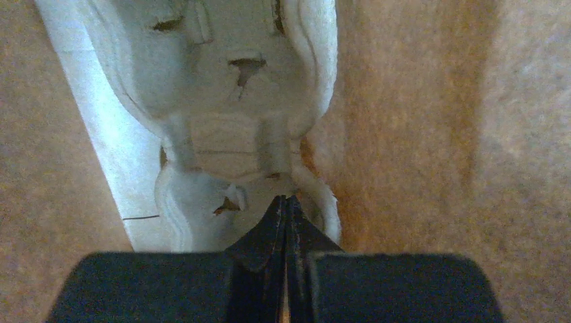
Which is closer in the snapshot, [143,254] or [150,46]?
[143,254]

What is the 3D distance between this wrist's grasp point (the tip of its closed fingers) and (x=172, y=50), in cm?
8.7

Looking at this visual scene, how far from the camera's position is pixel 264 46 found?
0.423 ft

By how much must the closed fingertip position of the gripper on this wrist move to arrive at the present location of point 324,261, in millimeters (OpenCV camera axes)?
(5, -7, -117)

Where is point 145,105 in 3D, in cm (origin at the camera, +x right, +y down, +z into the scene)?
(-6.1, -2.5, 12.3)

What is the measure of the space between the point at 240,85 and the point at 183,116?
0.03m

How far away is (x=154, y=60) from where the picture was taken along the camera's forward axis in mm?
122

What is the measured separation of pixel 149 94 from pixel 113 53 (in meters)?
0.02

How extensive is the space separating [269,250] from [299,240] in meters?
0.01

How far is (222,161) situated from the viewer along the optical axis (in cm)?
13.1

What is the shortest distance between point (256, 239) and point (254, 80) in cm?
7.7

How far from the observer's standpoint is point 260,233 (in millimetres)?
92

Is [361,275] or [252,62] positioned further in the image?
[252,62]

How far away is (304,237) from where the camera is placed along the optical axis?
0.287ft

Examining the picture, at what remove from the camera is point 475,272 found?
0.03 metres

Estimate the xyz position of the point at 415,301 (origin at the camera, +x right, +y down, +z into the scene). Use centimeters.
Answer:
(1.3, 1.4, 3.0)

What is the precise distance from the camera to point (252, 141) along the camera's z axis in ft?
0.41

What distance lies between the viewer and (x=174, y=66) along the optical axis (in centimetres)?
12.7

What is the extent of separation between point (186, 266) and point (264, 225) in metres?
0.07

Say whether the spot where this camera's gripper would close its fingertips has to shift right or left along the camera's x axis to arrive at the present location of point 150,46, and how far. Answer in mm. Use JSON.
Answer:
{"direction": "left", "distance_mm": 56}

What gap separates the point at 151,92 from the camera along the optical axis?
0.12m

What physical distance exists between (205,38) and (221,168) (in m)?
0.06

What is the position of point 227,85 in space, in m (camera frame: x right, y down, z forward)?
(-0.028, -0.037, 0.134)
